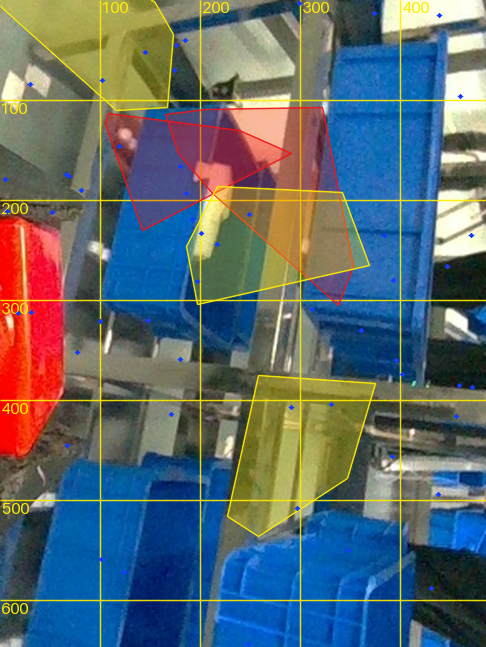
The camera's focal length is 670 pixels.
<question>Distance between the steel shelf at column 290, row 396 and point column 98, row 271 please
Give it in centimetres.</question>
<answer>About 79.8 cm</answer>
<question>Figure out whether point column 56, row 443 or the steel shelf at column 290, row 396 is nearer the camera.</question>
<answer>Point column 56, row 443</answer>
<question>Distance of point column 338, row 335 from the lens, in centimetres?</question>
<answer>About 110.6 cm</answer>
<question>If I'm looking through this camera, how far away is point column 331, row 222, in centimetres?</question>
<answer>About 101.2 cm</answer>
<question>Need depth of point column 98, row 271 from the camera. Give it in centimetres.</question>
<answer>About 156.9 cm</answer>
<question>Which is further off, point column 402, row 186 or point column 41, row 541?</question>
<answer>Point column 41, row 541</answer>
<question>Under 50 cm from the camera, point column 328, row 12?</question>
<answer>No</answer>
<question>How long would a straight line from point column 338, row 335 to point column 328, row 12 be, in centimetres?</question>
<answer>About 52.2 cm</answer>
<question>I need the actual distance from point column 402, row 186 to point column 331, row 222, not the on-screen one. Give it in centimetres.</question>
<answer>About 11.4 cm</answer>
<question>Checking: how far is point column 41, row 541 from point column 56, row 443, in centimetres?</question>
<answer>About 123.7 cm</answer>
